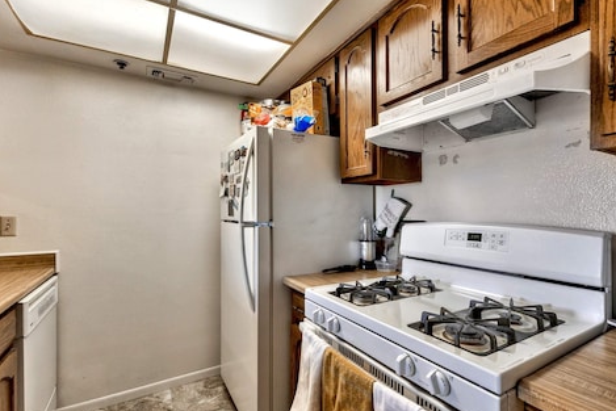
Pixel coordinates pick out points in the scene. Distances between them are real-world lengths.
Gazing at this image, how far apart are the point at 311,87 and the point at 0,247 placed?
208 cm

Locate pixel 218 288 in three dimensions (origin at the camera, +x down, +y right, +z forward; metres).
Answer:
(0.64, -0.69, 2.59)

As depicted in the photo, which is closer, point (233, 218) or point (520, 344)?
point (520, 344)

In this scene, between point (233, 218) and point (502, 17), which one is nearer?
point (502, 17)

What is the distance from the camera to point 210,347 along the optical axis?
257 cm

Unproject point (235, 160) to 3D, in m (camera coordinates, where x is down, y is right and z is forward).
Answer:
(-0.28, -0.44, 1.99)

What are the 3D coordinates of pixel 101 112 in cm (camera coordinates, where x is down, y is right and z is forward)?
(-63, -139, 222)

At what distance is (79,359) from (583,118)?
295cm

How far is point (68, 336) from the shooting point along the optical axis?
84.4 inches

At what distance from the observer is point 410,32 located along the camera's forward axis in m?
1.43

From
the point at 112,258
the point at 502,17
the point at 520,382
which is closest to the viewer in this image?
the point at 520,382

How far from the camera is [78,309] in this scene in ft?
7.10

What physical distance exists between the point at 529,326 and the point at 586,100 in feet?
2.60

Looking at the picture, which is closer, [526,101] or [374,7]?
[526,101]

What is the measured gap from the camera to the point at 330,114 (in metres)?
2.06

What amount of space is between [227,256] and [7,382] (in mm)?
1161

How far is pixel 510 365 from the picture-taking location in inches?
28.8

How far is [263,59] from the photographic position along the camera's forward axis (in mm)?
2088

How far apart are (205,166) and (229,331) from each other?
4.00 ft

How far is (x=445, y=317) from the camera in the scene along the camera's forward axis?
3.35 feet

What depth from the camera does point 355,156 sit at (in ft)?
5.89

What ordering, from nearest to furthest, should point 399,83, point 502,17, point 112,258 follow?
point 502,17, point 399,83, point 112,258

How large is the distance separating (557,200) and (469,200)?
37 cm
